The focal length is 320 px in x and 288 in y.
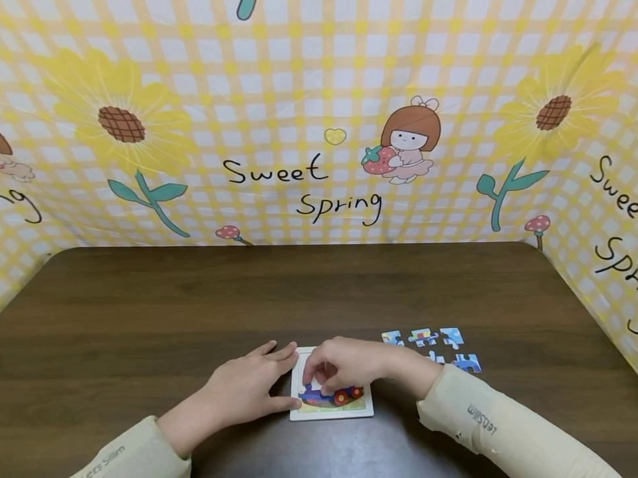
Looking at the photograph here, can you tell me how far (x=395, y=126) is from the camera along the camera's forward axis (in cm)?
48.6

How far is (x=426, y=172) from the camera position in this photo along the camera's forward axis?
0.542 m

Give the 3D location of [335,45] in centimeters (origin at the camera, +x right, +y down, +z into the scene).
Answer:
(2.0, -26.4, 39.8)

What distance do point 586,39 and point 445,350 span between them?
20.14 inches

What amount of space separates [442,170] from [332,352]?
0.372m

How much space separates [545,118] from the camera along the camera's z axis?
0.483 m

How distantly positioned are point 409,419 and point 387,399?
3.8cm

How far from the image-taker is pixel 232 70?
1.305ft

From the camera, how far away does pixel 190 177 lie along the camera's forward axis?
0.526 m

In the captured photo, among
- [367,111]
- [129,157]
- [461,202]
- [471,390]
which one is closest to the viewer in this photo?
[471,390]

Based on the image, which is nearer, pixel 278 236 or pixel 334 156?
pixel 334 156

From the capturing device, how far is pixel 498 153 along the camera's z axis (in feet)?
1.713

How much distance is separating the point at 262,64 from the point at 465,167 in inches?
14.32

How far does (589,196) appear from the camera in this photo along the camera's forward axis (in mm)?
526

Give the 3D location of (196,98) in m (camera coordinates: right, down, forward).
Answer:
(-0.155, -0.199, 0.423)

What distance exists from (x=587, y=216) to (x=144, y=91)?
0.701 meters

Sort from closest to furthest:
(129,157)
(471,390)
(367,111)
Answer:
1. (471,390)
2. (367,111)
3. (129,157)

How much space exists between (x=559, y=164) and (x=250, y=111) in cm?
53.6

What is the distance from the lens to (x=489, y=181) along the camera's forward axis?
56.4 centimetres

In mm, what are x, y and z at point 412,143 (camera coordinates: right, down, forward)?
(147, -166, 502)

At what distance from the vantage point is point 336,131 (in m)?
0.475

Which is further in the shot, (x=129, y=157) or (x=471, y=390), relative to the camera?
(x=129, y=157)

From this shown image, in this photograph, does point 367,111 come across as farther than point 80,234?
No
